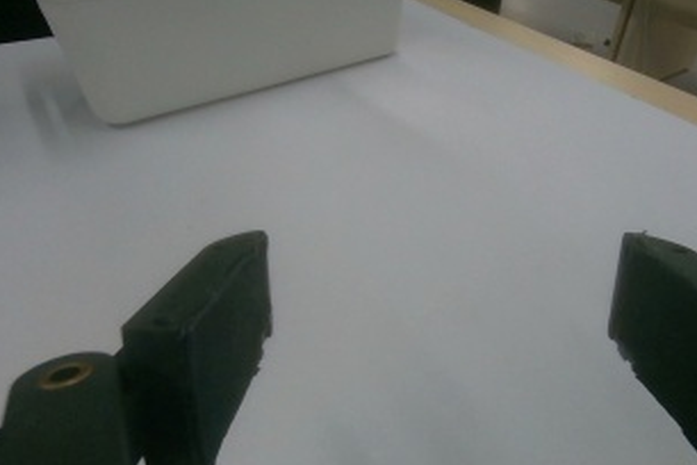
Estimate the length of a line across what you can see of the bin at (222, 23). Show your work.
True size: about 25.3 cm
Edge pixels: (58, 39), (395, 39)
Size in the image = 395 - 58 = 337 px
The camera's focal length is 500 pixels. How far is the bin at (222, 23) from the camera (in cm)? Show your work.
Distance from the camera = focal length * true size / size in the image = 500 * 25.3 / 337 = 37.5 cm
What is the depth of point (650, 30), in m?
1.71
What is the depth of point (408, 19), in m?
0.53
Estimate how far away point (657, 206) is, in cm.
30.3
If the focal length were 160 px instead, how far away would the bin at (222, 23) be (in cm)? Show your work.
Distance from the camera = focal length * true size / size in the image = 160 * 25.3 / 337 = 12.0 cm
